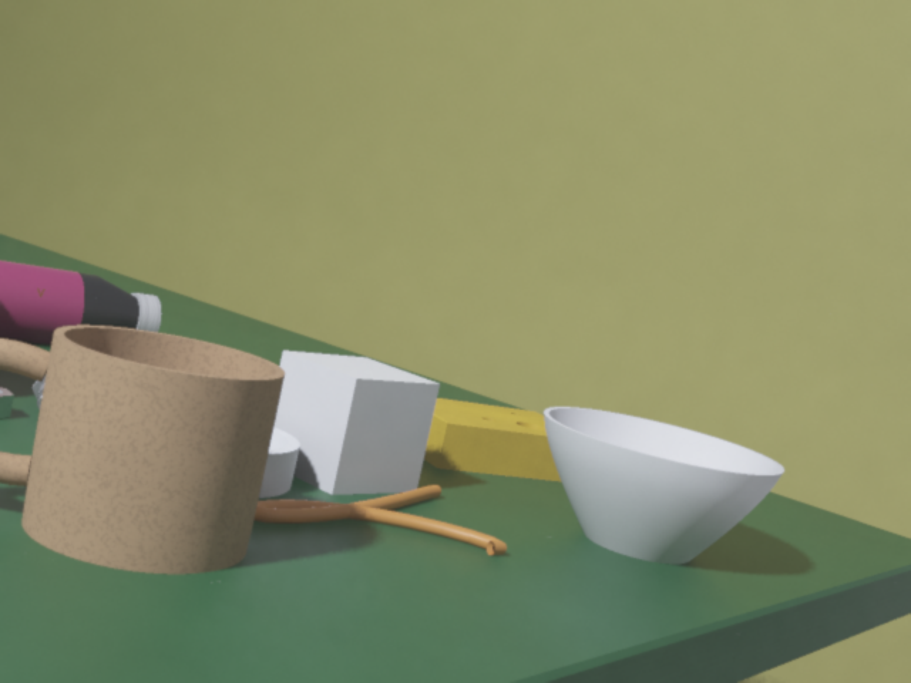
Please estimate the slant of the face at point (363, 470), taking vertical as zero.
0 degrees
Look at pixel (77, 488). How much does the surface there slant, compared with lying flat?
89 degrees
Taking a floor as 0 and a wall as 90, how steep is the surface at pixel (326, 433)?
90 degrees
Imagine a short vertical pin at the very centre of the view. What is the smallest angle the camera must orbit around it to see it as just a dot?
84 degrees
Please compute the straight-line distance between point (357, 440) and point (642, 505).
0.121m
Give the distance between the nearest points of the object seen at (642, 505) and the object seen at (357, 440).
0.048m
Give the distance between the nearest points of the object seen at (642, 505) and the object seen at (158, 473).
0.139m
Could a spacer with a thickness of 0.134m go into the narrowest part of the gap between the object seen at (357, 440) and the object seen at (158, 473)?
nope
